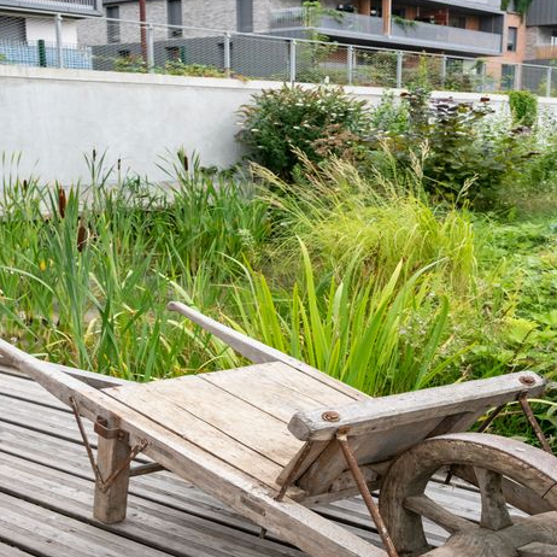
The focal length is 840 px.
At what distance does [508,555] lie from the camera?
2.06 metres

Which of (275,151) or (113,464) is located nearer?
(113,464)

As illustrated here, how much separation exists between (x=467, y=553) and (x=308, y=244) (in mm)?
4944

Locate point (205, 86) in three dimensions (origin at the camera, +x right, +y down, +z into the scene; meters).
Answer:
(-1.18, -3.13, 13.68)

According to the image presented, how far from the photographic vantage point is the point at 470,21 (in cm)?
3784

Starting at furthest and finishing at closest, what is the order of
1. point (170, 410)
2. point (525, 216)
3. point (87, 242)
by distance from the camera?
1. point (525, 216)
2. point (87, 242)
3. point (170, 410)

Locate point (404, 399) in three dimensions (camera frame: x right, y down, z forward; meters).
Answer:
(0.32, 0.30, 2.11)

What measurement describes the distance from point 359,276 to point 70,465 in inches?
114

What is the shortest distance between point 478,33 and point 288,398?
113 ft

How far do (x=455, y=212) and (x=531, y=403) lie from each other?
2.74m

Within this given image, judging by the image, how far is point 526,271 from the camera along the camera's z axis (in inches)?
234

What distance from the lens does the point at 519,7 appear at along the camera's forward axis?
41331mm

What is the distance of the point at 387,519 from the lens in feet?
7.67

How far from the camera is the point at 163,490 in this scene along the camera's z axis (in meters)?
3.25

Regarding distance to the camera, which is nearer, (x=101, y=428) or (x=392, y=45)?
(x=101, y=428)

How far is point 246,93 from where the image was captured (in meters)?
14.1

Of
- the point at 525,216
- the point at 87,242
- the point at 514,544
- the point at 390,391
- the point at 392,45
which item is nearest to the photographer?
the point at 514,544

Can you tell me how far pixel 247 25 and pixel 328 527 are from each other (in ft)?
101

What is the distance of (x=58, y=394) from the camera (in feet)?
9.30

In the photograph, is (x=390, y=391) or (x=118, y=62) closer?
(x=390, y=391)

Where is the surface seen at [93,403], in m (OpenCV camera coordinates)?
(-0.58, 0.39, 2.70)

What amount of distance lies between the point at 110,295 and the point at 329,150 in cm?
647

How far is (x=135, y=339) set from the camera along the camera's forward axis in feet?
15.7
